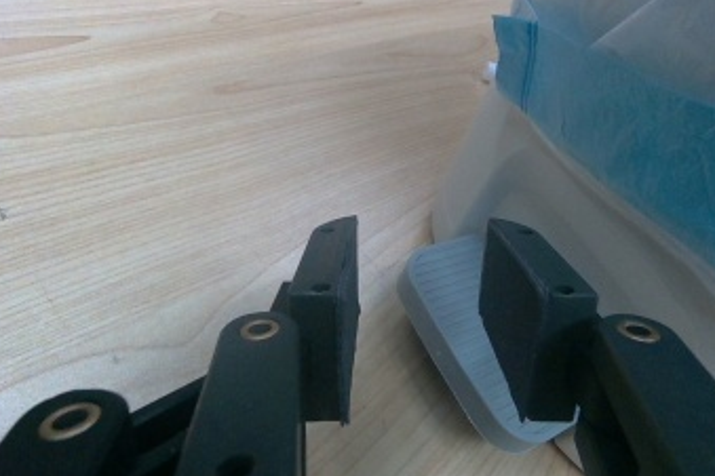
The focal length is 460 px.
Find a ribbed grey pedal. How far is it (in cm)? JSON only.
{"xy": [443, 270], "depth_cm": 14.6}
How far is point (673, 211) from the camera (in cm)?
9.2
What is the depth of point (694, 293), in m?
0.104
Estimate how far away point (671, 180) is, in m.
0.090
